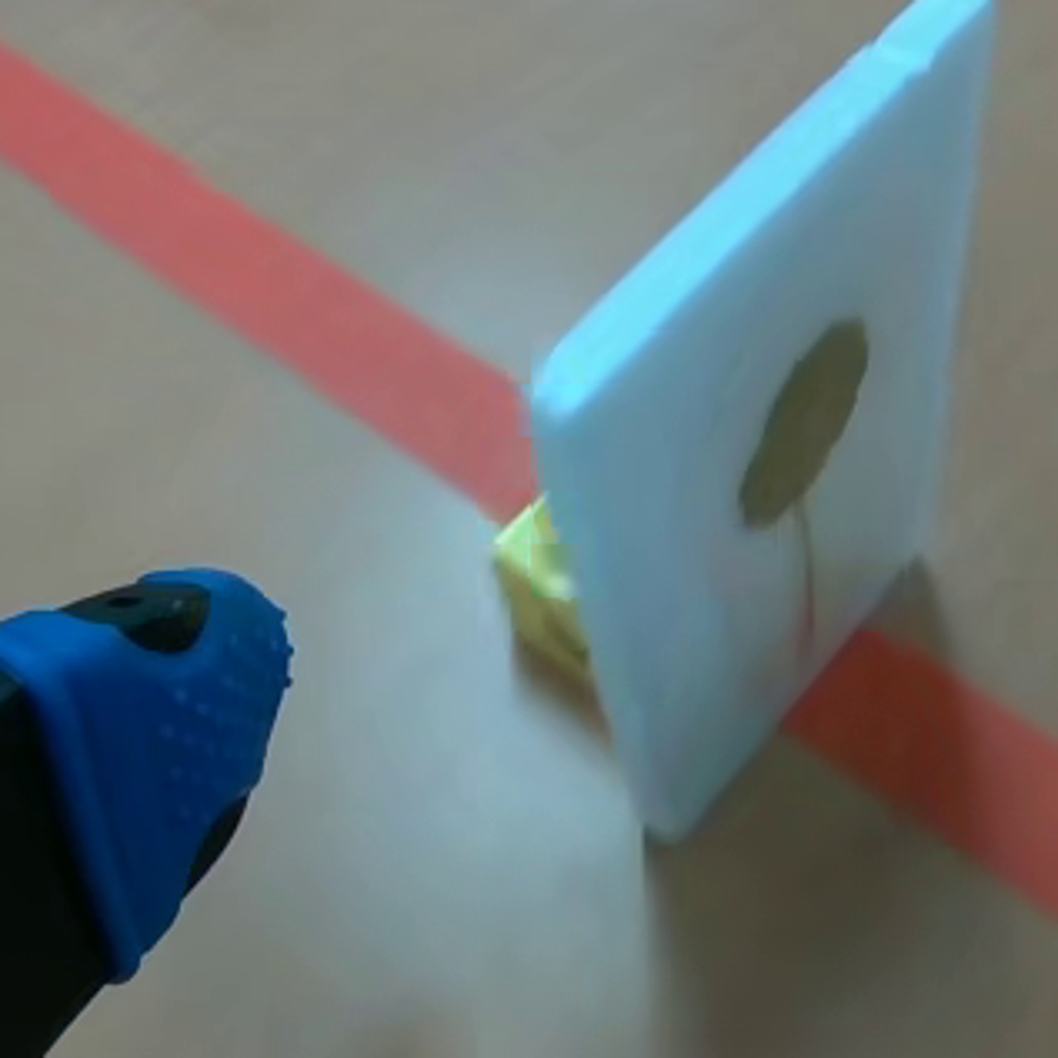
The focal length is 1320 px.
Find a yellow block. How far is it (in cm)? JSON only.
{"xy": [525, 559], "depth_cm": 16.0}
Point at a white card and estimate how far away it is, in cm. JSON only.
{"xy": [739, 418], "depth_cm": 11.0}
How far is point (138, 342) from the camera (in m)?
0.192
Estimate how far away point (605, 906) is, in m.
0.151
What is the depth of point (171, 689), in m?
0.094
